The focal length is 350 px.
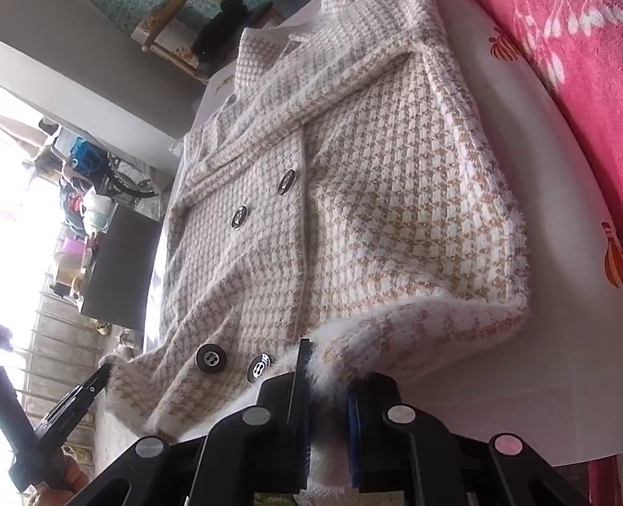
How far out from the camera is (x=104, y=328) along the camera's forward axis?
7.175ft

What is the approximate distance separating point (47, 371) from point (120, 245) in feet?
4.58

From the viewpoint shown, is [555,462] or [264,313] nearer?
[555,462]

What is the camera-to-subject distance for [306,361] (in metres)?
0.11

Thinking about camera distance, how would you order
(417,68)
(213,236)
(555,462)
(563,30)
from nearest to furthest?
(555,462), (563,30), (417,68), (213,236)

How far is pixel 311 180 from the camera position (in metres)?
0.32

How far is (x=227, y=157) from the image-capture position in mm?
439

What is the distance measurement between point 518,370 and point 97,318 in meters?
1.72

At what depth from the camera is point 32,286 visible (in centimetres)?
200.6

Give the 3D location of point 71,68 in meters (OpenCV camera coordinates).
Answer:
(-1.179, -0.905, 1.239)

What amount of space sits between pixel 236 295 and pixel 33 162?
2935 mm

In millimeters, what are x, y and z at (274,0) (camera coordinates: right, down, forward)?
(-210, -1323, 1486)

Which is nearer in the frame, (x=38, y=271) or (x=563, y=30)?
(x=563, y=30)

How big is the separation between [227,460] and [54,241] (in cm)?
292.3

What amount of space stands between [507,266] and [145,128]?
1.86m

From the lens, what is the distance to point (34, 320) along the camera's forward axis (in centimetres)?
194.7

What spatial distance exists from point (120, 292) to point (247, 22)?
4.343 feet

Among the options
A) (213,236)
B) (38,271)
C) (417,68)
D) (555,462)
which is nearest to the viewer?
(555,462)

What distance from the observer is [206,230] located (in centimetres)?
44.8

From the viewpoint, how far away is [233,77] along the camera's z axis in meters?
0.69

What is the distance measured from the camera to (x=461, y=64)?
248mm

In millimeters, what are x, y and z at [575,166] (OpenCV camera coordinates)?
(162, -56, 169)

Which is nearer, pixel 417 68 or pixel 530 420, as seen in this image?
pixel 530 420
